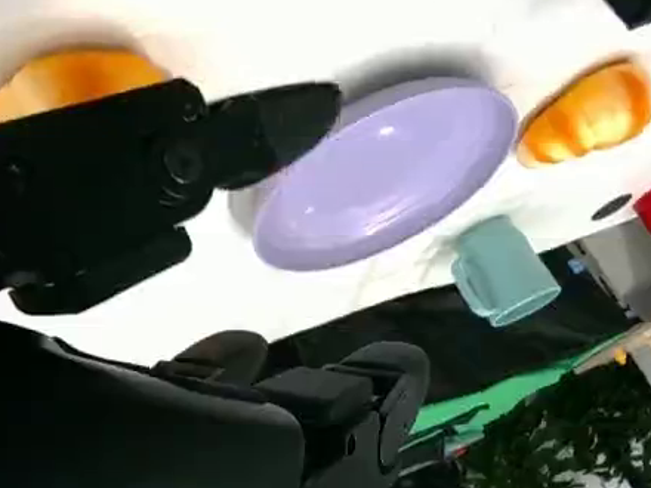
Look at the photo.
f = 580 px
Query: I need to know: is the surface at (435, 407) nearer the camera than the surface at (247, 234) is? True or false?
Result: False
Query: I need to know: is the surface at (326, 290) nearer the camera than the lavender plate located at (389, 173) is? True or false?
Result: False
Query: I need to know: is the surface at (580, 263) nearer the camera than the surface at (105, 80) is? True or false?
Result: False
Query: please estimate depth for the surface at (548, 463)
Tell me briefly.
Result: 435.1 centimetres.
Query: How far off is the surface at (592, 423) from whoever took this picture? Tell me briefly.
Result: 422.9 centimetres from the camera.
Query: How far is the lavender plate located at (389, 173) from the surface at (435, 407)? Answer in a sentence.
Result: I get 74.2 centimetres.
